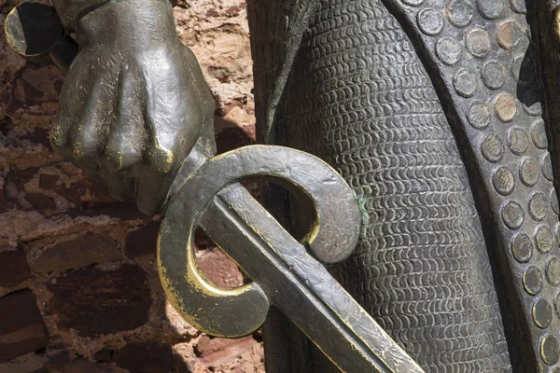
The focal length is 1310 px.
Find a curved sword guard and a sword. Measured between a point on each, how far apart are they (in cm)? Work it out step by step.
Curved sword guard: at (208, 188), depth ≈ 132.7 cm
Sword: at (248, 235), depth ≈ 133.6 cm
Difference across the image ≈ 6.2 cm
Depth difference = 133.6 − 132.7 = 0.9 cm
Distance = √(difference across the image² + depth difference²) = √(6.2² + 0.9²) = 6.3 cm
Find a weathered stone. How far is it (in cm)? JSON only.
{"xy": [101, 300], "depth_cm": 199.5}
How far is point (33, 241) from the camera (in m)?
1.973
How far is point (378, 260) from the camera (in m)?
1.323
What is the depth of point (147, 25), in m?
1.345
